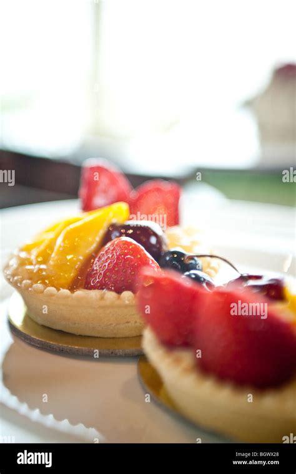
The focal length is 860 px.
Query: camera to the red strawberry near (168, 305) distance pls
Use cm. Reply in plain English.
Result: 32.7 centimetres.
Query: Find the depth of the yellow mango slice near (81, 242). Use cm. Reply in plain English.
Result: Roughly 41.7 centimetres.
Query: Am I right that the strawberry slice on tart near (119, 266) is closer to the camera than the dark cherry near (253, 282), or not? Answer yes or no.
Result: no
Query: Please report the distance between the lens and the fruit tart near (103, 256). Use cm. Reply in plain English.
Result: I'd estimate 40.0 centimetres.
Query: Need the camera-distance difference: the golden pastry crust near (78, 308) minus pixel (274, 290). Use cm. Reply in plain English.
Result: Estimated 6.3 centimetres.
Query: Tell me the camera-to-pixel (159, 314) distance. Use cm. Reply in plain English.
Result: It's 33.0 centimetres away.
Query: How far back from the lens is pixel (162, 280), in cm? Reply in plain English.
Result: Roughly 32.9 centimetres.
